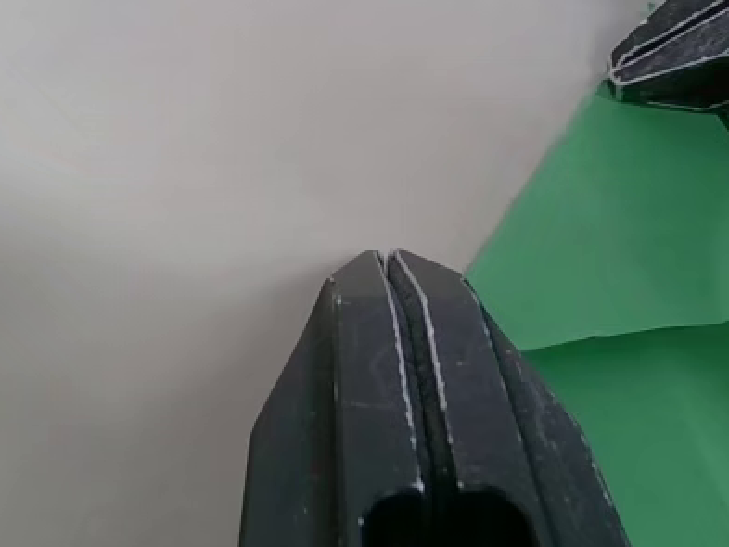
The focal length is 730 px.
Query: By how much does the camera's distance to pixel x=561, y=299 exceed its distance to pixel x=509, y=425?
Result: 4.0cm
